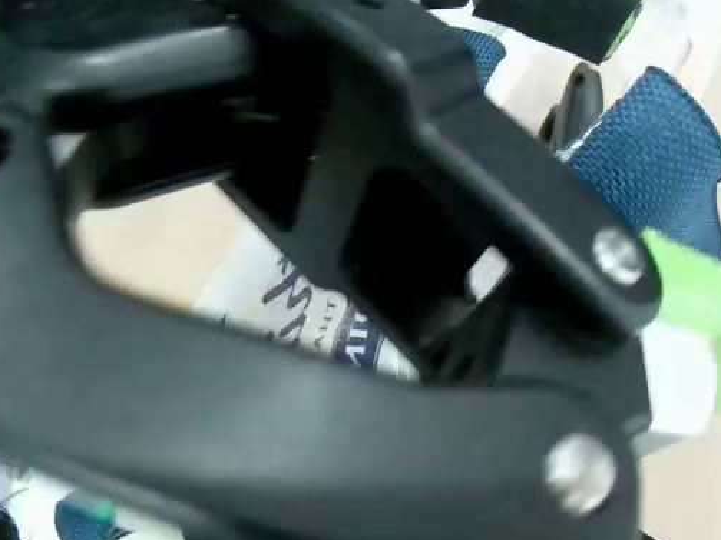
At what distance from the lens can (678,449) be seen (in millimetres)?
291

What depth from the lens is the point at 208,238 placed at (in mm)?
379

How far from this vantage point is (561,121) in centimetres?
31.1

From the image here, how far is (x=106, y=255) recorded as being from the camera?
0.397 m

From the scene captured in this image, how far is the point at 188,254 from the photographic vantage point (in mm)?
382

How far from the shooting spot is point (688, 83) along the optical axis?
31.5 centimetres

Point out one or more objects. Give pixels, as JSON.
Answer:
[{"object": "navy strap", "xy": [657, 152]}]

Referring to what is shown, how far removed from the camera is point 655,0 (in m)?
0.322

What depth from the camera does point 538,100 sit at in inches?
13.35
